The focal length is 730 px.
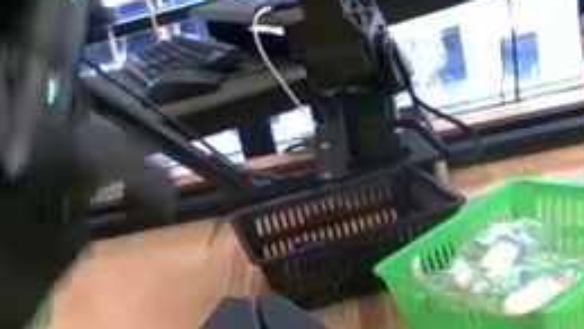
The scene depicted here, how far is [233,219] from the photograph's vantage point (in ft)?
1.979

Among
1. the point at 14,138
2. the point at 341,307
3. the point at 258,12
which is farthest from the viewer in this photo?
the point at 258,12

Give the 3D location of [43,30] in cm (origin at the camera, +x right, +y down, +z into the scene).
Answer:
(-12.0, -6.5, 34.5)

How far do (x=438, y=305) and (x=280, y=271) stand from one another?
145mm

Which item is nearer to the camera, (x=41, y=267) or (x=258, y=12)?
(x=41, y=267)

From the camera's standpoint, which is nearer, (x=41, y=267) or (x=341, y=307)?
(x=41, y=267)

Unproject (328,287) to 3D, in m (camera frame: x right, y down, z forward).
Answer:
(0.025, 0.090, 0.541)

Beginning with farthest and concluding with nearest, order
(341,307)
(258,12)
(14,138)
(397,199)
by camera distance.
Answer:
(258,12), (397,199), (341,307), (14,138)

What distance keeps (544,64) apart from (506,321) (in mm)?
3271

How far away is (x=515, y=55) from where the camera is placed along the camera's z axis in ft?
11.335

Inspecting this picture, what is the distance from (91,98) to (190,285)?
25.6cm

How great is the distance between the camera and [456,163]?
77.7 centimetres

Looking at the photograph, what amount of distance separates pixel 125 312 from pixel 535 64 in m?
3.155

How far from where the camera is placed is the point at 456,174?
761 mm

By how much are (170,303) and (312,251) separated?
0.474 ft

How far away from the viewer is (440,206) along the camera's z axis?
0.565 meters

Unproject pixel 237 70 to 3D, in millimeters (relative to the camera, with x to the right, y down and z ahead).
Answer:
(-91, -149, 1187)

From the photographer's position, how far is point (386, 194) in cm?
63.9

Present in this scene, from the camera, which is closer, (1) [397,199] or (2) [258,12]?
(1) [397,199]

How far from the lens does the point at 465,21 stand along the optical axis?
135.34 inches

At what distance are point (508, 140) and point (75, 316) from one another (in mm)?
465

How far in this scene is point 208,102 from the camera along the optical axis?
1112 millimetres

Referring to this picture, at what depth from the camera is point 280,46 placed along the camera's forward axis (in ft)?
3.841
